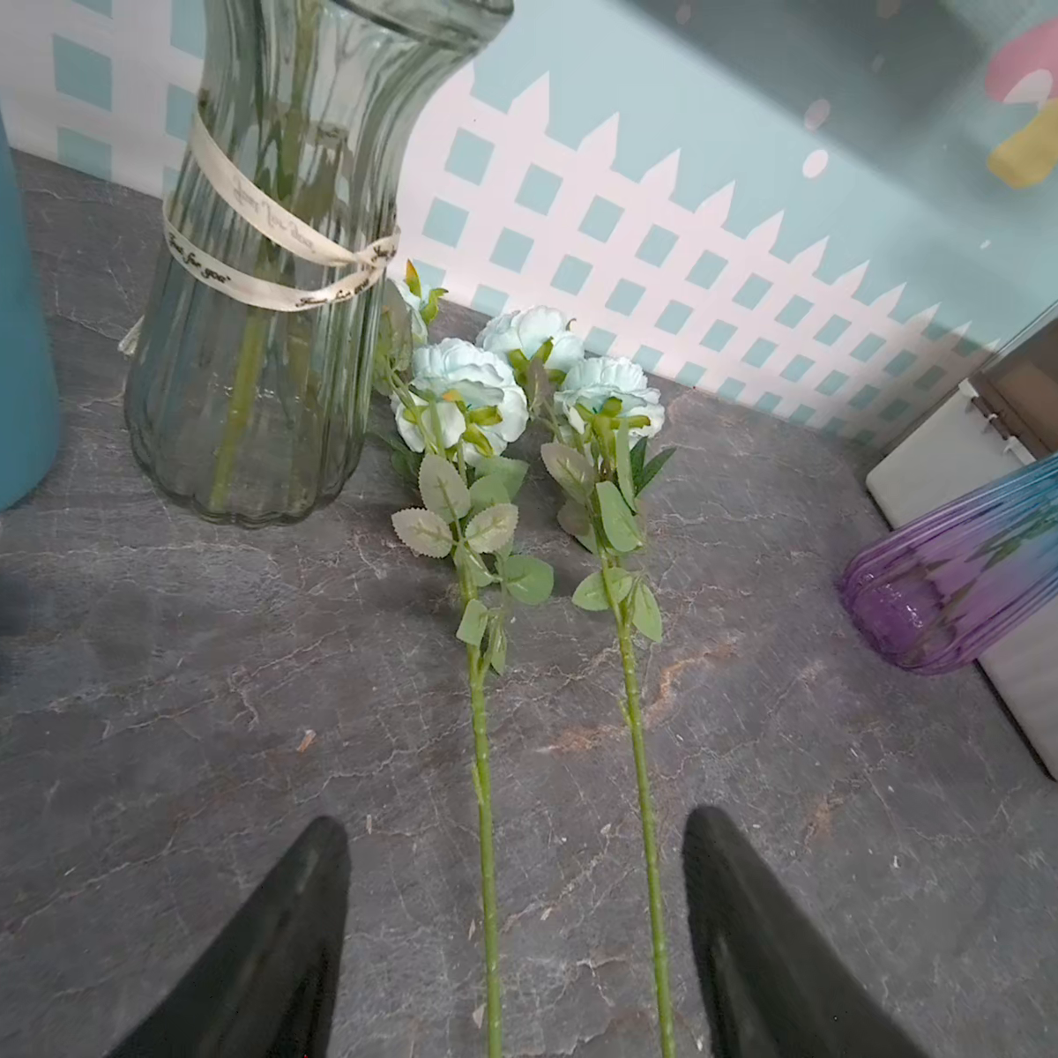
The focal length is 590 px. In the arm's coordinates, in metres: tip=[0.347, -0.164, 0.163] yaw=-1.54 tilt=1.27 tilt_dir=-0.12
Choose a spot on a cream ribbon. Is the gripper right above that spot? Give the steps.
Cream ribbon: at (261, 211)
Where the gripper would land: (312, 987)
Gap right in the image ~ -0.083 m
Gap up in the image ~ 0.154 m
Image right, in the arm's axes = (cos(yaw), sin(yaw)) = (cos(-1.54), sin(-1.54)) = (0.031, -1.000)
Image up, in the arm's axes = (-sin(yaw), cos(yaw)) = (1.000, 0.031)
Move = gap right * image right + gap up * image up = -0.083 * (0.031, -1.000) + 0.154 * (1.000, 0.031) = (0.151, 0.088) m
New position = tip + move = (0.347, -0.164) + (0.151, 0.088) = (0.498, -0.076) m
Length of the move = sqrt(0.151**2 + 0.088**2) = 0.175 m
Lined up (within 0.02 m)? 0.175 >= 0.02, so no
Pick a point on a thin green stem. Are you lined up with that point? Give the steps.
Thin green stem: at (620, 611)
Where the gripper would land: (312, 987)
Gap right in the image ~ 0.116 m
Gap up in the image ~ 0.150 m
Image right, in the arm's axes = (cos(yaw), sin(yaw)) = (cos(-1.54), sin(-1.54)) = (0.031, -1.000)
Image up, in the arm's axes = (-sin(yaw), cos(yaw)) = (1.000, 0.031)
Move = gap right * image right + gap up * image up = 0.116 * (0.031, -1.000) + 0.150 * (1.000, 0.031) = (0.154, -0.111) m
New position = tip + move = (0.347, -0.164) + (0.154, -0.111) = (0.501, -0.275) m
Length of the move = sqrt(0.154**2 + (-0.111)**2) = 0.190 m
Lined up (within 0.02 m)? 0.190 >= 0.02, so no
